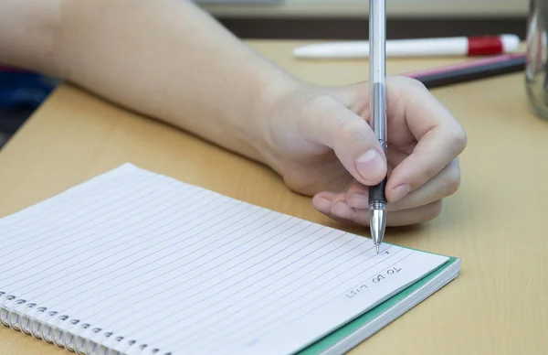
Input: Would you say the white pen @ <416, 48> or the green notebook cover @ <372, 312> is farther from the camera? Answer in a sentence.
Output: The more distant is the white pen.
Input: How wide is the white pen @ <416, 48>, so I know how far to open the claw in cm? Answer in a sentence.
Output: I'd estimate 1.1 cm.
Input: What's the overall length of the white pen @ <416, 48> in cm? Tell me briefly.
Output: Somewhere around 14.7 cm.
